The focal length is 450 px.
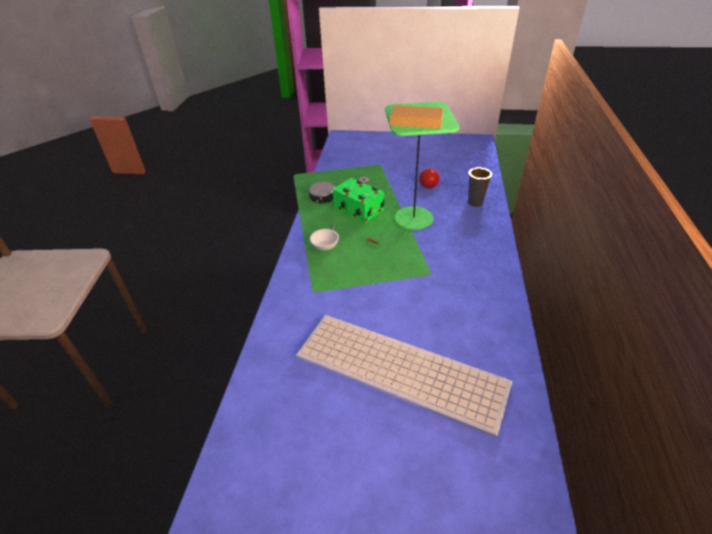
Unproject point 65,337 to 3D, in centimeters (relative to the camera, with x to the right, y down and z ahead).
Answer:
(-96.6, 23.5, 150.0)

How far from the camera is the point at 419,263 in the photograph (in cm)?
120.7

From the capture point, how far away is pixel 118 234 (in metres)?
2.619

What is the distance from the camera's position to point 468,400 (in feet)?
2.882

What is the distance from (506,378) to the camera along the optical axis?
0.930 metres

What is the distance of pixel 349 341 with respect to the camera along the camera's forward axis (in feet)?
3.264

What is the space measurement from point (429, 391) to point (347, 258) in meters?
0.464

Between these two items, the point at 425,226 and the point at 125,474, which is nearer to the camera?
the point at 425,226

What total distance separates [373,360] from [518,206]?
49.51 inches

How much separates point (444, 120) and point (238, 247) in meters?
1.637

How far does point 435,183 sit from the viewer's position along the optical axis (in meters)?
1.458

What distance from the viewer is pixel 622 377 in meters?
0.913

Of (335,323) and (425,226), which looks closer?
(335,323)

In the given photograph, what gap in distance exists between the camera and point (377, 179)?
5.061 ft

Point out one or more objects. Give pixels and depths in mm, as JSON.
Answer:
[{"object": "keyboard", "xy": [409, 374], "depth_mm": 926}, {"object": "bowl", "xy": [324, 239], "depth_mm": 1289}, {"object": "cup", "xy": [478, 186], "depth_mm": 1345}, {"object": "box", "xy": [358, 199], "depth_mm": 1327}]

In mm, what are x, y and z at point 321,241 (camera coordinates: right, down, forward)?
(-98, -72, 1286)

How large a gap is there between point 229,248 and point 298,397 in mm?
1719

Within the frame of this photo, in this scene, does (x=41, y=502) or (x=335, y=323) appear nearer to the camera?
(x=335, y=323)
